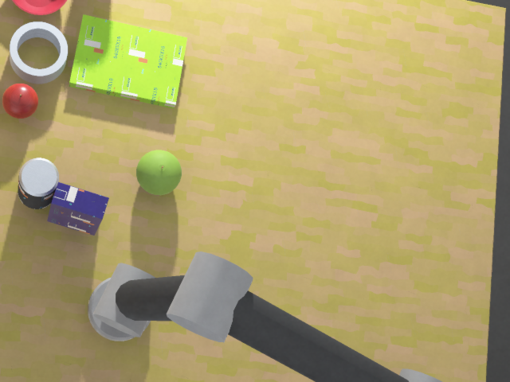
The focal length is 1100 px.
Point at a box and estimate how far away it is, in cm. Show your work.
Position in the image: (77, 208)
Endpoints: (52, 201), (102, 217)
Size in pixels = sqrt((102 - 52)^2 + (217 - 201)^2) = 52 px
Actual size ≈ 8.5 cm
Depth = focal length * actual size / size in pixels = 1100 * 8.5 / 52 = 179.8 cm
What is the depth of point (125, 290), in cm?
171.1
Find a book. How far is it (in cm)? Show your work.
Position in the image: (128, 61)
Endpoints: (75, 50), (180, 72)
Size in pixels = sqrt((180 - 75)^2 + (72 - 50)^2) = 107 px
Actual size ≈ 19.4 cm
Depth = focal length * actual size / size in pixels = 1100 * 19.4 / 107 = 199.4 cm
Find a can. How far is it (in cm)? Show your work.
Position in the image: (37, 183)
Endpoints: (18, 182), (57, 185)
Size in pixels = sqrt((57 - 18)^2 + (185 - 182)^2) = 39 px
Actual size ≈ 6.4 cm
Depth = focal length * actual size / size in pixels = 1100 * 6.4 / 39 = 180.5 cm
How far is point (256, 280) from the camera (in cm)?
200.1
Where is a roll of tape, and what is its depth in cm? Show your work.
Position in the image: (41, 33)
Endpoints: (38, 21), (38, 83)
Size in pixels = 83 - 21 = 62 px
Actual size ≈ 10.9 cm
Depth = focal length * actual size / size in pixels = 1100 * 10.9 / 62 = 193.4 cm
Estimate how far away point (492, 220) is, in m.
2.130
